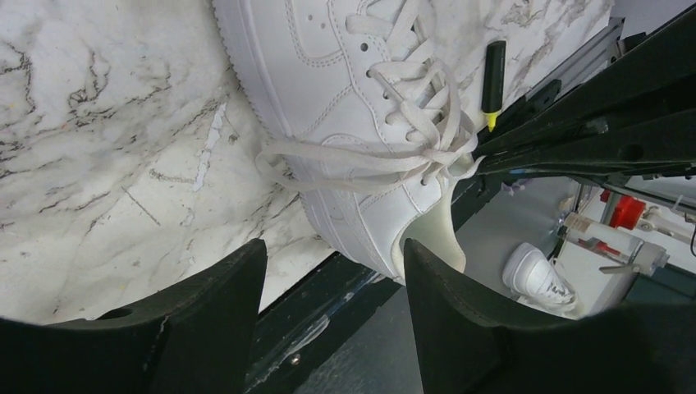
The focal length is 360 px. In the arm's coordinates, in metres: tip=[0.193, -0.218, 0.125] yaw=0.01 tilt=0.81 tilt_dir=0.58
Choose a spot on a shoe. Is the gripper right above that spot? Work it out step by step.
Shoe: at (349, 86)
Going straight down, the gripper lands at: (219, 169)
Error right in the picture: about 0.048 m
Error up in the picture: about 0.054 m
Picture right, in the arm's axes = (cos(yaw), sin(yaw)) = (cos(0.01), sin(0.01)) = (1.000, 0.010)
Picture up, in the arm's axes = (-sin(yaw), cos(yaw)) = (-0.010, 1.000)
Move = error right * picture right + error up * picture up = 0.048 * (1.000, 0.010) + 0.054 * (-0.010, 1.000) = (0.047, 0.054) m
Target = tip + move = (0.193, -0.218) + (0.047, 0.054) = (0.240, -0.164) m
Distance to move = sqrt(0.047^2 + 0.054^2) = 0.072 m
Lined up (within 0.02 m)? 0.072 >= 0.02, so no
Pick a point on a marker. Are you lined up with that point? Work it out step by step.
Marker: at (494, 75)
Going straight down, the gripper lands at: (219, 169)
Error right in the picture: about 0.306 m
Error up in the picture: about 0.031 m
Picture right, in the arm's axes = (cos(yaw), sin(yaw)) = (cos(0.01), sin(0.01)) = (1.000, 0.010)
Picture up, in the arm's axes = (-sin(yaw), cos(yaw)) = (-0.010, 1.000)
Move = error right * picture right + error up * picture up = 0.306 * (1.000, 0.010) + 0.031 * (-0.010, 1.000) = (0.306, 0.034) m
Target = tip + move = (0.193, -0.218) + (0.306, 0.034) = (0.499, -0.184) m
Distance to move = sqrt(0.306^2 + 0.034^2) = 0.308 m
Lined up (within 0.02 m)? 0.308 >= 0.02, so no
